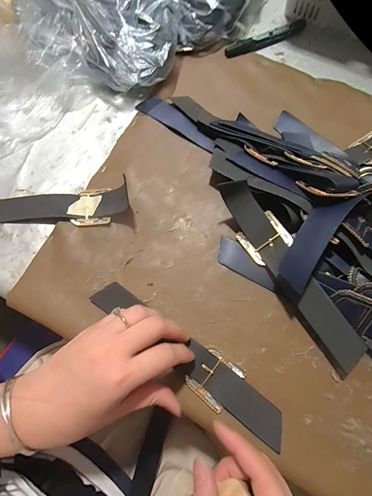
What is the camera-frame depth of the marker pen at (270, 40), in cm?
40.1
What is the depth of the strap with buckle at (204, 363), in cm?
27.8
